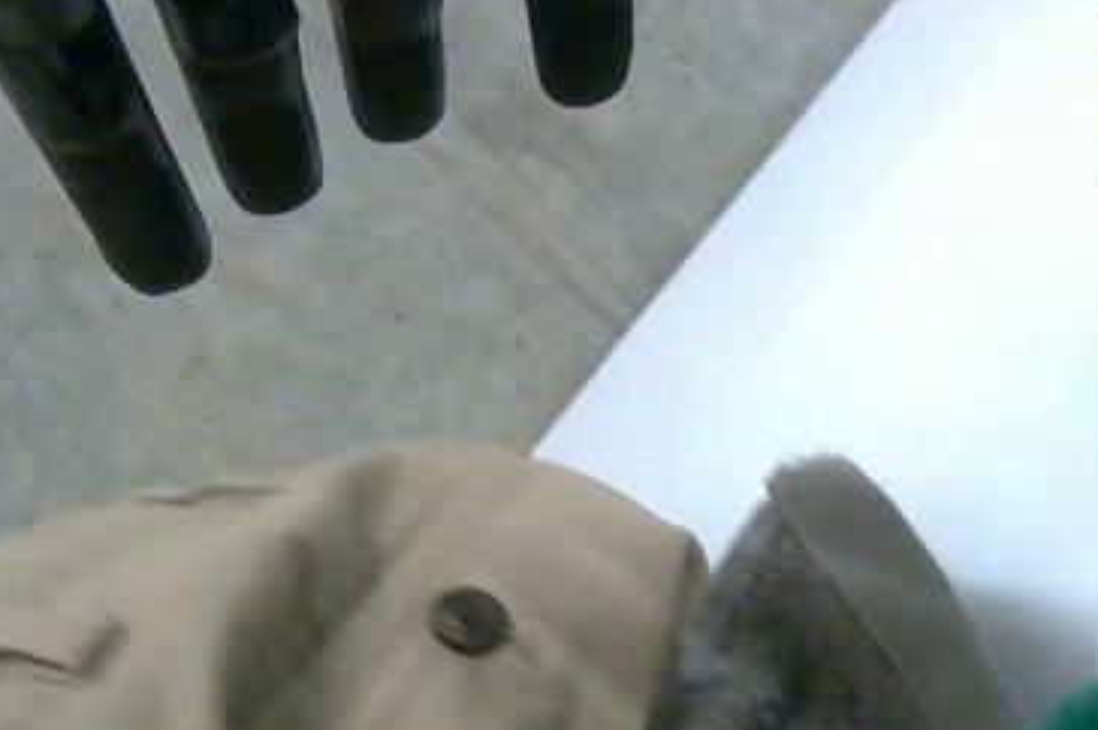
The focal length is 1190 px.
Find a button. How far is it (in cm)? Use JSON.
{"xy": [469, 616], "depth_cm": 23.6}
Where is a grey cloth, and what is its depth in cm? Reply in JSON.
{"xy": [837, 722], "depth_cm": 22.2}
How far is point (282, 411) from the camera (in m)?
0.531
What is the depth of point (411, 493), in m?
0.266
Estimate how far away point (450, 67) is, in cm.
54.4
